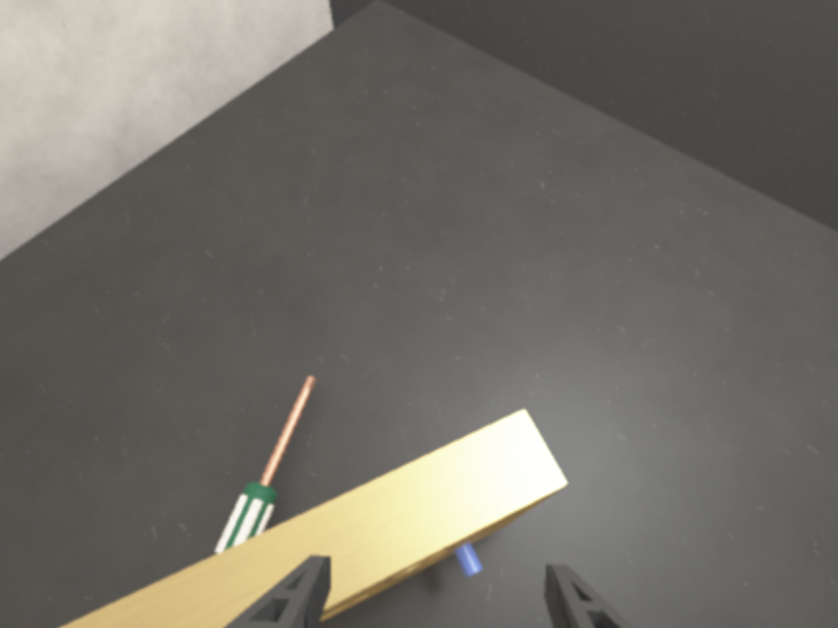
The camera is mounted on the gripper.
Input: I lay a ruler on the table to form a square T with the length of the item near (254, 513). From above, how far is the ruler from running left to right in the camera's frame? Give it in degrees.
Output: Approximately 18°.
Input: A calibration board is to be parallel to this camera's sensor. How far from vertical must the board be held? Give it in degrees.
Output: Approximately 61°.
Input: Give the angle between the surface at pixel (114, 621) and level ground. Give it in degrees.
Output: Approximately 0°.
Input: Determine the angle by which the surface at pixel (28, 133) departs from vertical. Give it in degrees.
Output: Approximately 0°.
